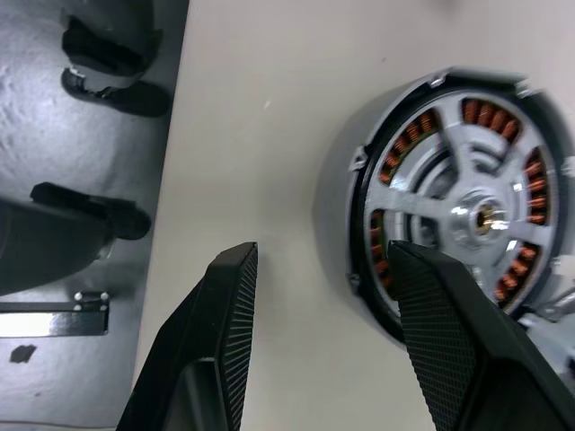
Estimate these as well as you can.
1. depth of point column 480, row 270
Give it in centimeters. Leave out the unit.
11.7
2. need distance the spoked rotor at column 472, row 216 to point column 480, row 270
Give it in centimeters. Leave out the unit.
1.9
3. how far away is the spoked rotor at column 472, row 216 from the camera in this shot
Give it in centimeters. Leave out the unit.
11.3
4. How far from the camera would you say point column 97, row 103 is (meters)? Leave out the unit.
0.700
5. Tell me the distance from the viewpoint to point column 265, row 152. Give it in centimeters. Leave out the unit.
12.4
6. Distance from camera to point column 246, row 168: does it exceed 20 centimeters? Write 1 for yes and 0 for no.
0
